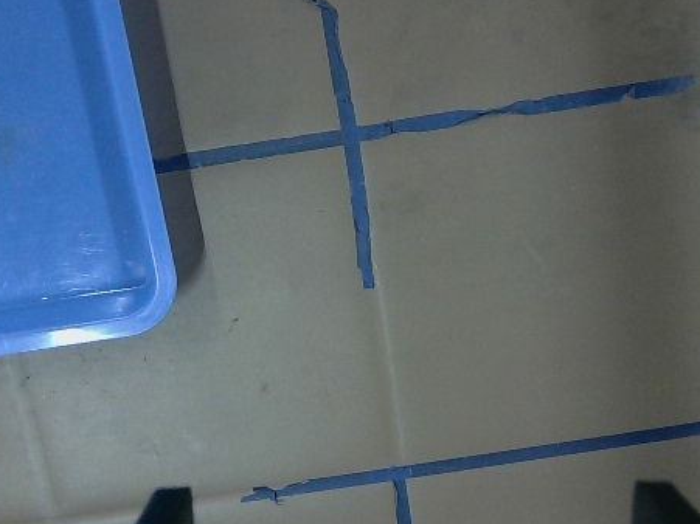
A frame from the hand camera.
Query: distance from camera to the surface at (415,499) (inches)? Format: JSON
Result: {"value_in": 20.5}
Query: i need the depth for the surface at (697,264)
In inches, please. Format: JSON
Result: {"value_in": 18.8}
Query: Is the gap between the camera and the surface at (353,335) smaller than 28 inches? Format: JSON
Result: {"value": true}
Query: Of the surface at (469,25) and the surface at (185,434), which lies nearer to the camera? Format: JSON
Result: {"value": "surface at (469,25)"}
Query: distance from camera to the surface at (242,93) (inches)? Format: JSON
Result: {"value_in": 17.6}
